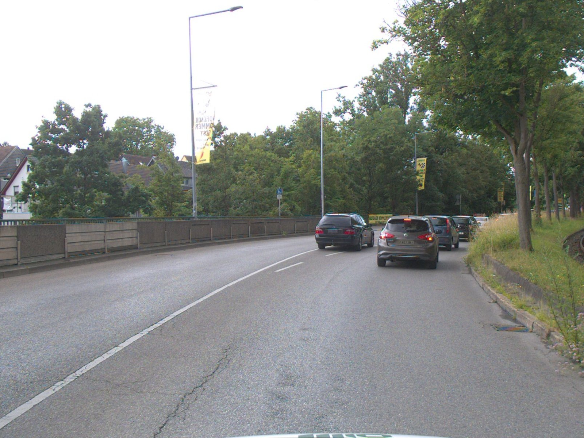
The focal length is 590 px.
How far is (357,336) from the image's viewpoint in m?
7.79

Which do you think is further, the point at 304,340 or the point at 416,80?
the point at 416,80

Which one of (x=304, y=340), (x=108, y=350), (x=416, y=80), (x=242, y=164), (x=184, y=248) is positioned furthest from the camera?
(x=242, y=164)

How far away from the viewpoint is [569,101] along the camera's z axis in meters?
45.8

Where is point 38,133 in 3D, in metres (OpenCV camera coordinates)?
(-13.41, -4.31, 31.78)

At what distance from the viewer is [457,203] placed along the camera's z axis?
257ft

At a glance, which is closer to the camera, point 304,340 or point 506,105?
point 304,340

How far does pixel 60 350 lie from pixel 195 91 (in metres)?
23.1

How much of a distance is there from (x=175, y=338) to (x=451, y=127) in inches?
556

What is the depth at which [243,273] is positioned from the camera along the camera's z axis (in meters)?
14.9

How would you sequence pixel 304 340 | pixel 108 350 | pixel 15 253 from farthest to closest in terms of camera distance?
pixel 15 253 > pixel 304 340 > pixel 108 350

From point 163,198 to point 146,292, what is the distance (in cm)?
2870

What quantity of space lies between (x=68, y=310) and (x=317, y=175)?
153 feet

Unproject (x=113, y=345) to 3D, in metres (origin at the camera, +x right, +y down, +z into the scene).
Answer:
(-2.05, 1.39, 6.87)

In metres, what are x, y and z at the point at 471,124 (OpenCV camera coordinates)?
(5.55, -2.78, 17.96)

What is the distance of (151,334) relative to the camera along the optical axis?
745 cm

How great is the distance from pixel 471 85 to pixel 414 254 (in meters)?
4.81

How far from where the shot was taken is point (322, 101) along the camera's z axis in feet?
146

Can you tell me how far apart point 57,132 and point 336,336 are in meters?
28.3

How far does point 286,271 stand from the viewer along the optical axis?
1567 cm

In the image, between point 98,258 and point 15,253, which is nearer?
point 15,253

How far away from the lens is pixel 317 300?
34.9 ft

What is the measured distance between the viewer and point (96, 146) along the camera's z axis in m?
30.7
